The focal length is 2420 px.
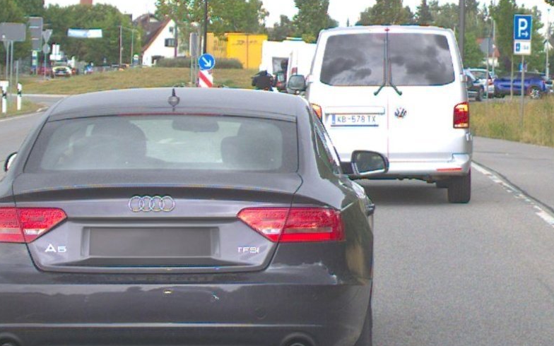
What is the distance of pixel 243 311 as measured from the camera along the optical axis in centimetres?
973

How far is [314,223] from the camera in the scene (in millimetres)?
9884

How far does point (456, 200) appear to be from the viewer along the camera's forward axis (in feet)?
90.3

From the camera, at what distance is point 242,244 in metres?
9.88

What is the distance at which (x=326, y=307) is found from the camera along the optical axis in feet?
32.1

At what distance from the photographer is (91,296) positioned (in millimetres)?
9765

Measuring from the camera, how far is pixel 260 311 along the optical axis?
9.75m

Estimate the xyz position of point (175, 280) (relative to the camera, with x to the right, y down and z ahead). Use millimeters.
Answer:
(-399, 421, 9617)

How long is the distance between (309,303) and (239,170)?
70 cm

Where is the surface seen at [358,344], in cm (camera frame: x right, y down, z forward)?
(34, 70, 994)

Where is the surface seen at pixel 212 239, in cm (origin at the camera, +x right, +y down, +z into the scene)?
(-26, 27, 993)

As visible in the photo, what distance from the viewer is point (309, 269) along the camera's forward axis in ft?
32.2

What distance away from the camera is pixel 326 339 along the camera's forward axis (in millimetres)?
9809
